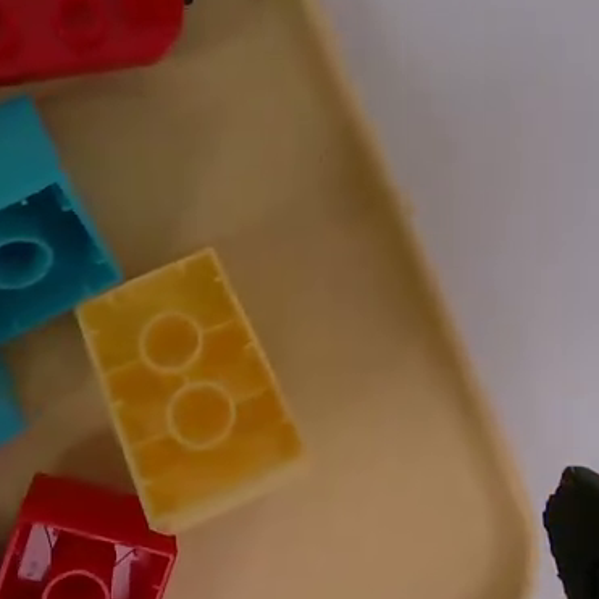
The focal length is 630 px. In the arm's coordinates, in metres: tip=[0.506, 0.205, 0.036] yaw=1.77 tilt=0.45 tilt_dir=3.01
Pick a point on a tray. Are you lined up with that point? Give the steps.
Tray: pixel (234, 146)
Going straight down, the gripper lands at: (225, 456)
Offset right in the picture ~ 0.006 m
Offset up in the picture ~ 0.062 m
Picture right, in the arm's axes = (cos(yaw), sin(yaw)) = (cos(1.77), sin(1.77)) = (-0.198, 0.980)
Picture up, in the arm's axes = (-sin(yaw), cos(yaw)) = (-0.980, -0.198)
Move = offset right * picture right + offset up * picture up = 0.006 * (-0.198, 0.980) + 0.062 * (-0.980, -0.198) = (-0.062, -0.006) m
Target = tip + move = (0.506, 0.205) + (-0.062, -0.006) = (0.444, 0.199) m
Length of the move = sqrt((-0.062)**2 + (-0.006)**2) = 0.062 m
Lined up (within 0.02 m)? 0.062 >= 0.02, so no
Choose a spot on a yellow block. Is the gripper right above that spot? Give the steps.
Yellow block: pixel (202, 420)
Going straight down, the gripper lands at: (225, 456)
Offset right in the picture ~ -0.003 m
Offset up in the picture ~ 0.005 m
Picture right, in the arm's axes = (cos(yaw), sin(yaw)) = (cos(1.77), sin(1.77)) = (-0.198, 0.980)
Picture up, in the arm's axes = (-sin(yaw), cos(yaw)) = (-0.980, -0.198)
Move = offset right * picture right + offset up * picture up = -0.003 * (-0.198, 0.980) + 0.005 * (-0.980, -0.198) = (-0.004, -0.004) m
Target = tip + move = (0.506, 0.205) + (-0.004, -0.004) = (0.502, 0.201) m
Length of the move = sqrt((-0.004)**2 + (-0.004)**2) = 0.006 m
Lined up (within 0.02 m)? 0.006 < 0.02, so yes
